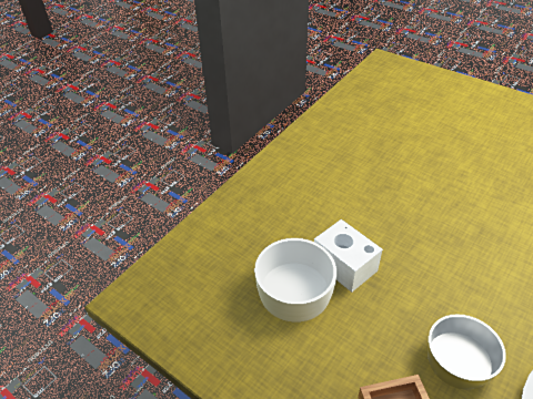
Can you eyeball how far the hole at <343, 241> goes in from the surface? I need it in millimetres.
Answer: 30
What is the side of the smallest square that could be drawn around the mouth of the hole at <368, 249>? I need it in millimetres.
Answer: 17
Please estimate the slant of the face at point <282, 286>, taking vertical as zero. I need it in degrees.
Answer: 90
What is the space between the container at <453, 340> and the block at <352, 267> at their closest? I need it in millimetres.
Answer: 128
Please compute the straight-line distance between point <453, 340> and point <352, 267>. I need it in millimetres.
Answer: 173
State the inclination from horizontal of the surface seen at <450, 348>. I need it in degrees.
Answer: 0
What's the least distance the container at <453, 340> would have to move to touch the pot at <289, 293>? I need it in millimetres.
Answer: 144
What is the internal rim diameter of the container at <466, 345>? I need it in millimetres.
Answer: 92
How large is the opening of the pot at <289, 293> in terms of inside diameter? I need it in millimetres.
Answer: 115
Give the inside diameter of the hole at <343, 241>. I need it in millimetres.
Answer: 31
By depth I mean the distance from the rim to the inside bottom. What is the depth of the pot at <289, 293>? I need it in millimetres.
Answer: 54
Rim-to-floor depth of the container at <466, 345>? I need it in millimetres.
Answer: 36
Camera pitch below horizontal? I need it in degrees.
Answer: 45
